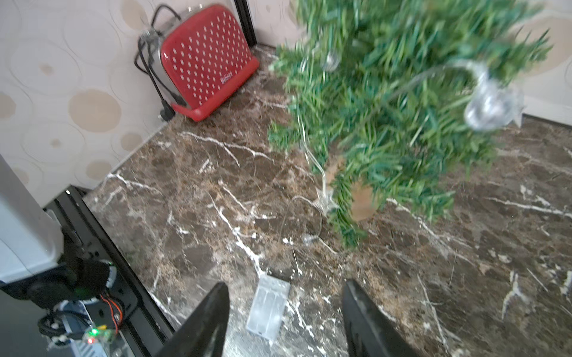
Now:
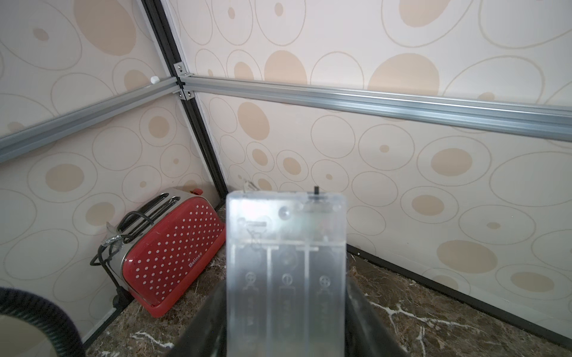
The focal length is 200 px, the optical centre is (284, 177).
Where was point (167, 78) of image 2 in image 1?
out of view
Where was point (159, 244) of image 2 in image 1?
[190, 40]
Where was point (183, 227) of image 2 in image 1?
[212, 32]
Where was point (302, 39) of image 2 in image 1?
out of view
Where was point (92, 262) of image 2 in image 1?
[136, 61]
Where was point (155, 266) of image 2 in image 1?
[189, 64]
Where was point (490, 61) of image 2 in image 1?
out of view
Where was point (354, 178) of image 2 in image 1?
out of view
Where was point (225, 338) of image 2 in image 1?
on the gripper
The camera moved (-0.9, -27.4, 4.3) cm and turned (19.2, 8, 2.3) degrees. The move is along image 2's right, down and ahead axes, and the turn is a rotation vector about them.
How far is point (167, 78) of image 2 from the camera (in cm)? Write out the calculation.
Same point in image 1: out of view, so can't triangulate
Estimated depth ≈ 53.8 cm
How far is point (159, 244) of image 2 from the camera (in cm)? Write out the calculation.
Same point in image 1: (190, 40)
Lens distortion: small, but non-square pixels can throw off triangulation
Estimated depth ≈ 47.1 cm
